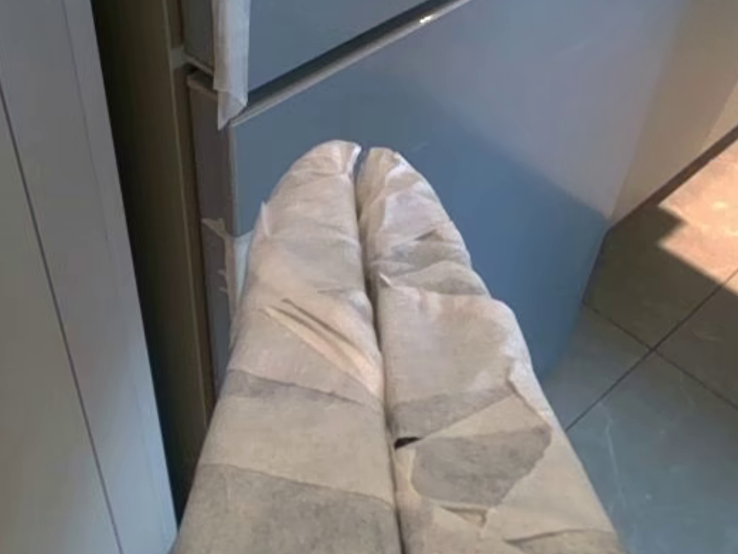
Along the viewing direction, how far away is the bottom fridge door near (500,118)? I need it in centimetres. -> approx. 83.8 cm
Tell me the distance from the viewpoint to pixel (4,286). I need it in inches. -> approx. 24.5 in
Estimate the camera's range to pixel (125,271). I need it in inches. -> approx. 28.1 in
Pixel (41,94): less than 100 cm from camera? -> yes
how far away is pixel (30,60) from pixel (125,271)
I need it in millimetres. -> approx. 223 mm
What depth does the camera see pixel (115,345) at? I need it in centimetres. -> approx. 75.7 cm
